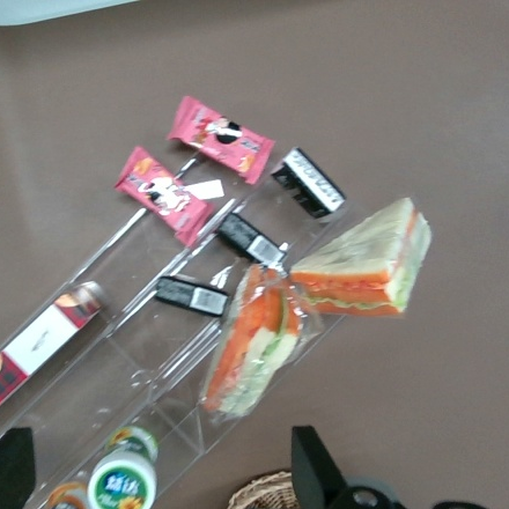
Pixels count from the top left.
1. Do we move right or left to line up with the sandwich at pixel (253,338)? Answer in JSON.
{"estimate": "right"}
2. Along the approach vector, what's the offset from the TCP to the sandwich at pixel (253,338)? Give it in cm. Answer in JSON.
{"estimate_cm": 20.3}
